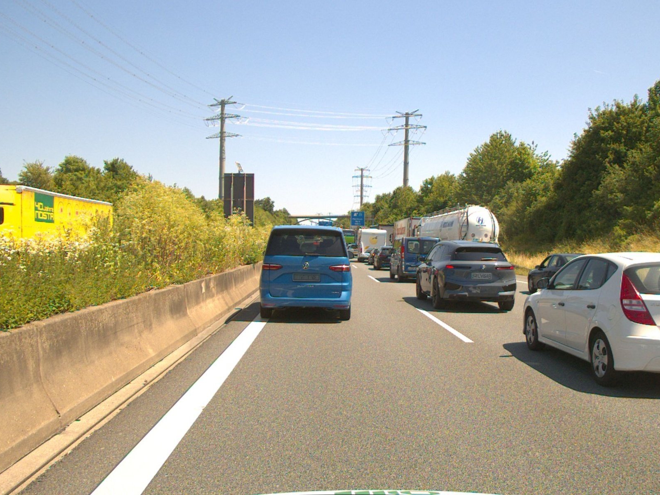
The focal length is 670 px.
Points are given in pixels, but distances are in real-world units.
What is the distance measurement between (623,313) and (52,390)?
18.9 ft

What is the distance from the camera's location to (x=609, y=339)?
299 inches

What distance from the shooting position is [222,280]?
1574 centimetres

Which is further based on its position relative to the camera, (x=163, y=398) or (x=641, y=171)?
(x=641, y=171)

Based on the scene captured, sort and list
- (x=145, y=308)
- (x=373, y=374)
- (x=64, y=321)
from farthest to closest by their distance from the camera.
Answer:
(x=145, y=308) → (x=373, y=374) → (x=64, y=321)

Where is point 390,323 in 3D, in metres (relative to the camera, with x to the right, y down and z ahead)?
(1.21, 1.45, 13.26)

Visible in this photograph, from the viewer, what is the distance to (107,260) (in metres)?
9.54

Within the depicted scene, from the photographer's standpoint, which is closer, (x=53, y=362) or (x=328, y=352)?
(x=53, y=362)

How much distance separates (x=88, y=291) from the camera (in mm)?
7756

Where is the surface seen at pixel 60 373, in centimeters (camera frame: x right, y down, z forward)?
(-237, 105, 593)

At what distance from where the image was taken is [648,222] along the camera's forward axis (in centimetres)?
4166

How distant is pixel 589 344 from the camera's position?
317 inches

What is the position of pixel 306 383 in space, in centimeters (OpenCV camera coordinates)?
(-26, 142, 735)

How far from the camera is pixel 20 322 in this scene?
5.65m

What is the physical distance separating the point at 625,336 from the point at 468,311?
29.4 ft

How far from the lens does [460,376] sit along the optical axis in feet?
25.8

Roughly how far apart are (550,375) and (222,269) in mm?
9527

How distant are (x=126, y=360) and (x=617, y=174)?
1809 inches

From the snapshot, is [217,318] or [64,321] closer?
[64,321]

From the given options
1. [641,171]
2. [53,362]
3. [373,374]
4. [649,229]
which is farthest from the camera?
[641,171]

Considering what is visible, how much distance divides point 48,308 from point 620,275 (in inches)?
238

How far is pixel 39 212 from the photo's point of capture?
107 ft

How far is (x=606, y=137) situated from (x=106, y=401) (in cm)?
5031
